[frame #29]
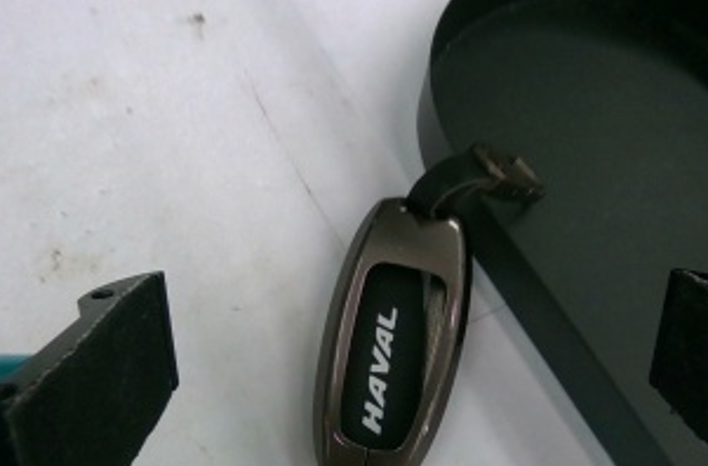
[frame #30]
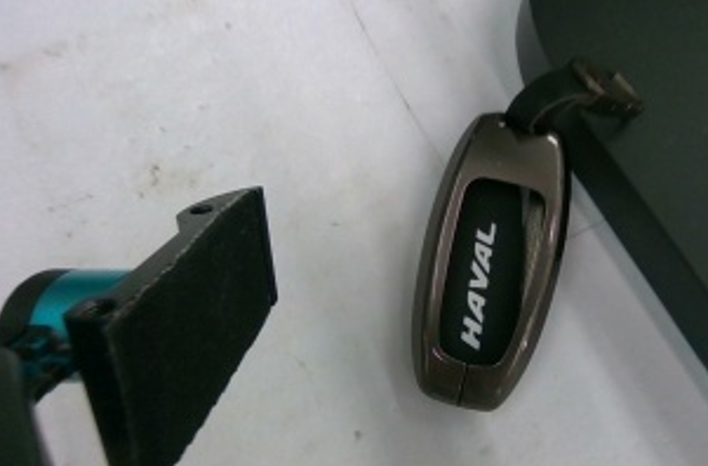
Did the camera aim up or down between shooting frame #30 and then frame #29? up
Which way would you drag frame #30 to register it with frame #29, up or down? down
